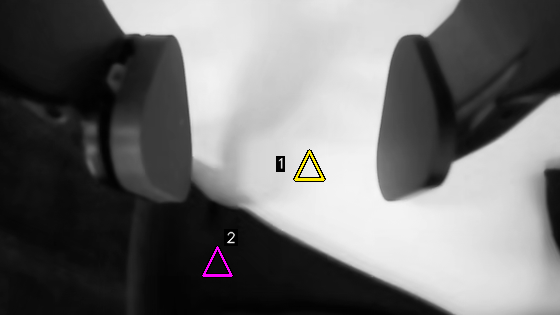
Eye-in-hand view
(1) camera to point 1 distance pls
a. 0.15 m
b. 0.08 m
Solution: a
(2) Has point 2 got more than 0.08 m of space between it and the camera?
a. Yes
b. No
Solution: a
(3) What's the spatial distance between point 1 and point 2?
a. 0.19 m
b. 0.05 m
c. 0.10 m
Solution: b
